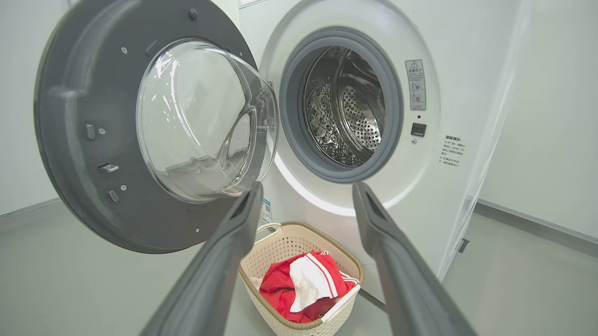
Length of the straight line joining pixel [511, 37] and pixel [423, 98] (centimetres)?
My estimate is 12.3 centimetres.
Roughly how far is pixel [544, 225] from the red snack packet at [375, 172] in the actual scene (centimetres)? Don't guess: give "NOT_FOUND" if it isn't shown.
NOT_FOUND
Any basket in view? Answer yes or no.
Yes
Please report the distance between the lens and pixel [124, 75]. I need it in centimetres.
Approximately 27.1 centimetres.
